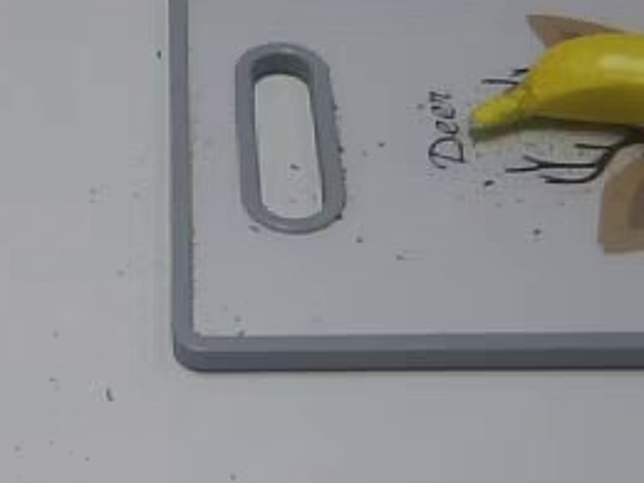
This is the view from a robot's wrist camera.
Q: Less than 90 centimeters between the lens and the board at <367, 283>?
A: yes
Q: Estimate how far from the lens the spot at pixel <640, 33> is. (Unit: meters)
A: ~0.556 meters
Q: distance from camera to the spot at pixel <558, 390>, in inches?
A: ~16.8 inches
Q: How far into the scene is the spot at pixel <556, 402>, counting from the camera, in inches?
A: ~16.7 inches
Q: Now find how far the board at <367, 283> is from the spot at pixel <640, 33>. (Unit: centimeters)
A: ~19.5 centimeters
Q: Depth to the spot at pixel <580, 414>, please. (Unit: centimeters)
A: ~42.1 centimeters
